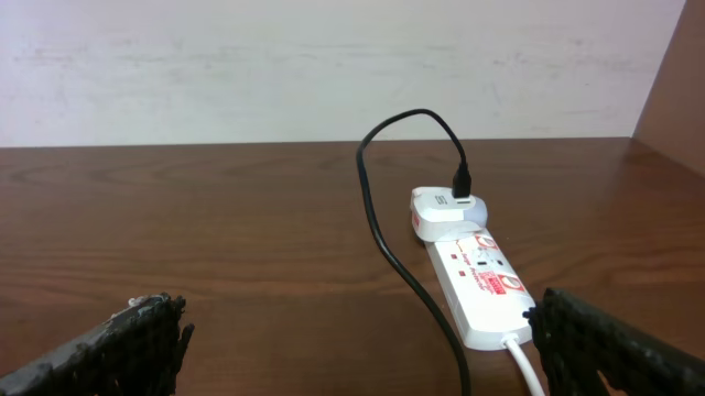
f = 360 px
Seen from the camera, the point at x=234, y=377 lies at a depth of 25.5 centimetres.
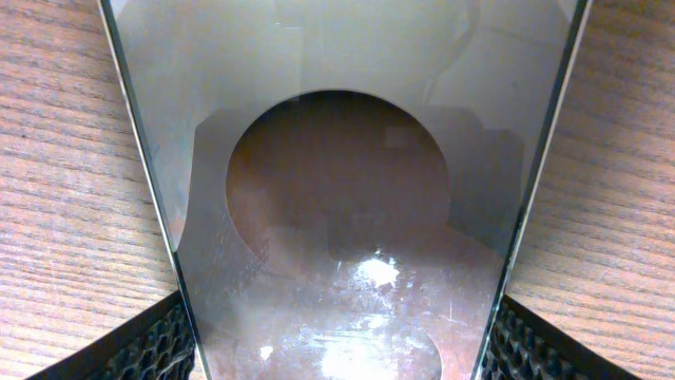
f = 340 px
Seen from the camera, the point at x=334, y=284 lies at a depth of 8.1 centimetres.
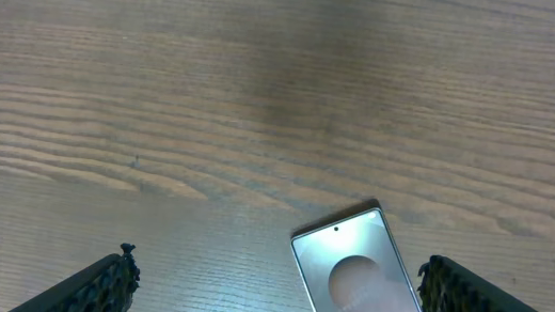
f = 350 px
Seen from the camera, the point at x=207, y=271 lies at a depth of 28.4 centimetres.
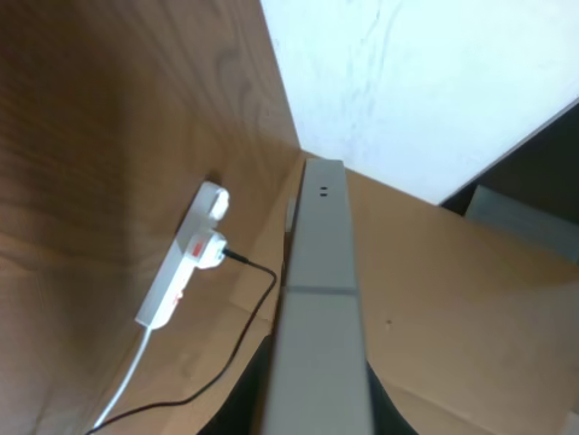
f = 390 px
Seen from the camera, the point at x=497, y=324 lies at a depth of 82.3 centimetres.
